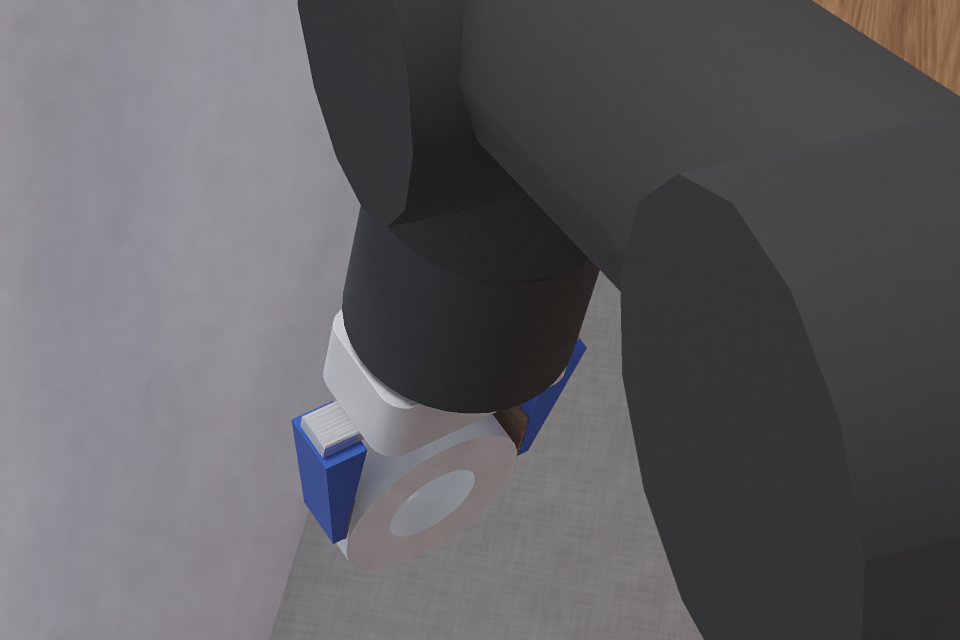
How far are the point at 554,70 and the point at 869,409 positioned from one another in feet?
0.618

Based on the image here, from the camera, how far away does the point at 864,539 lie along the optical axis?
0.392 meters

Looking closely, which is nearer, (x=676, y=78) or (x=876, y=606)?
(x=876, y=606)

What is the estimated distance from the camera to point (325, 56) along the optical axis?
0.684 metres

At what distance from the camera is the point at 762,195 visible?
413 mm

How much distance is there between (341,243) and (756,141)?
157.3 cm

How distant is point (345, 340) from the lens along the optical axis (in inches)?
30.33

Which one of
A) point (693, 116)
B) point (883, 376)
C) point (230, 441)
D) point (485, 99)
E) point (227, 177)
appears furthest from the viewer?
point (230, 441)

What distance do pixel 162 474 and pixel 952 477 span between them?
1.172 metres

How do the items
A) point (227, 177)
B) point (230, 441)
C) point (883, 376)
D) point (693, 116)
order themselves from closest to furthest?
point (883, 376), point (693, 116), point (227, 177), point (230, 441)

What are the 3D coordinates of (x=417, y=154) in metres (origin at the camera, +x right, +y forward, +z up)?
(-0.015, 0.625, 0.039)

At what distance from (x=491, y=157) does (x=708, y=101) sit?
13.8cm

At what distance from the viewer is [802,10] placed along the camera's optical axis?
0.538m

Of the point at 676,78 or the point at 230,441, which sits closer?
the point at 676,78

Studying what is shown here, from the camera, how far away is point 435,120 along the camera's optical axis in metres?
0.623

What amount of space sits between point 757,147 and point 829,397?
9.9 centimetres

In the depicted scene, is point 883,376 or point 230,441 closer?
point 883,376

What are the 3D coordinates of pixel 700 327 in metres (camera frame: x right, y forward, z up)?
(0.036, 0.436, -0.001)

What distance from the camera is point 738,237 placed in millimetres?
412

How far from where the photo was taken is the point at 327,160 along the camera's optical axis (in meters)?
1.937

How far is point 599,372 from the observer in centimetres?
219.7

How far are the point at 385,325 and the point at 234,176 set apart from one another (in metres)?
0.893

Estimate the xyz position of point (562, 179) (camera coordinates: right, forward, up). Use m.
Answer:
(0.017, 0.553, 0.029)
